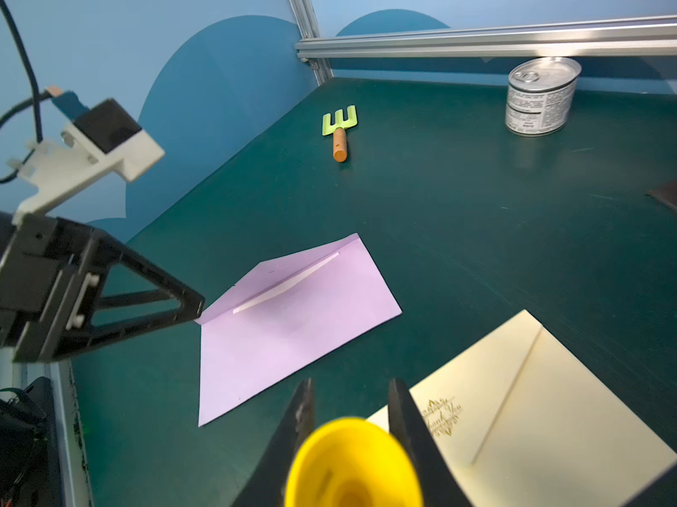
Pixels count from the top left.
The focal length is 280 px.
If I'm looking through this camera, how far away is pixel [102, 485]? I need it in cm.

28.7 centimeters

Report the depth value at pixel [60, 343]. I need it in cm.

16.6 centimeters

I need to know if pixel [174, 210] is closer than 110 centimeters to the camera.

Yes

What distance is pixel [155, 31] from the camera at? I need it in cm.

47.1 centimeters

